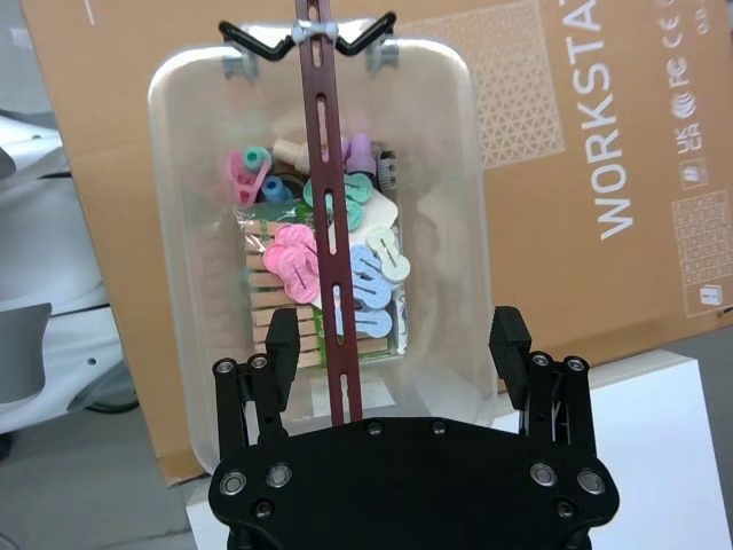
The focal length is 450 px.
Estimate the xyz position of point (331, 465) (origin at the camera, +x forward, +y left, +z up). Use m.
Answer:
(0.112, 0.008, -0.048)

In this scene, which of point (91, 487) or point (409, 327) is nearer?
point (409, 327)

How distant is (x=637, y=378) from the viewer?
43.0 cm

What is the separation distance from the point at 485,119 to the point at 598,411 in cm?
30.3

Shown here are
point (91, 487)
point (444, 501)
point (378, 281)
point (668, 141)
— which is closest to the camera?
point (444, 501)

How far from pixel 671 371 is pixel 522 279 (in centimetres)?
16.7

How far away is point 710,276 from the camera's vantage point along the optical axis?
0.464 meters

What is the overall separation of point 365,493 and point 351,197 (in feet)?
0.964

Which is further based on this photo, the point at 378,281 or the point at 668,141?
the point at 668,141

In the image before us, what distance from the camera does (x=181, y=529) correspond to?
935mm

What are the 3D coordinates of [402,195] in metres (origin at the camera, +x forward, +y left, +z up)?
(0.411, -0.035, 0.073)

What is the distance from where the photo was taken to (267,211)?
0.395 meters

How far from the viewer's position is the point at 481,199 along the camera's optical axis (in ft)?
0.916

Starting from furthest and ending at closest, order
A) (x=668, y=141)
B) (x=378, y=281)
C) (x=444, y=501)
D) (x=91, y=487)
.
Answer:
(x=91, y=487) → (x=668, y=141) → (x=378, y=281) → (x=444, y=501)

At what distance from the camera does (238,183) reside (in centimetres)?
40.3

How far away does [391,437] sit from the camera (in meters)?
0.119

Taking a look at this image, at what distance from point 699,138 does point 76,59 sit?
23.51 inches

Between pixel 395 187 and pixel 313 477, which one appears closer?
pixel 313 477

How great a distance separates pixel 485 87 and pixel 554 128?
0.081 meters

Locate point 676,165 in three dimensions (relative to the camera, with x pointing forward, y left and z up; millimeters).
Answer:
(453, -318, 112)

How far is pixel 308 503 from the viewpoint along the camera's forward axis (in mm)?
103

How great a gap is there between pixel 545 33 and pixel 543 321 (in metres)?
0.283

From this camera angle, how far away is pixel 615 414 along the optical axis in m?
0.432
